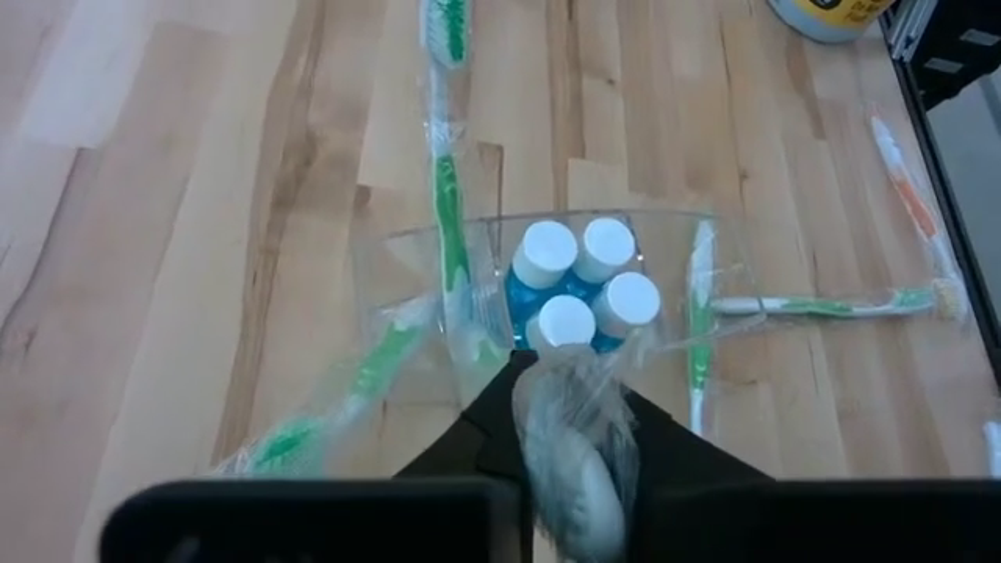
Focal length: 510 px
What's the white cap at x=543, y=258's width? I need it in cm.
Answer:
2.1 cm
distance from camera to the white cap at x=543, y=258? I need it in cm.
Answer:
That's 20.0 cm.
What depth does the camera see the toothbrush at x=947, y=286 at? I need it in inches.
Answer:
Its depth is about 14.3 in.
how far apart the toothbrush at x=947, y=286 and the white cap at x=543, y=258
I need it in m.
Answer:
approx 0.345 m
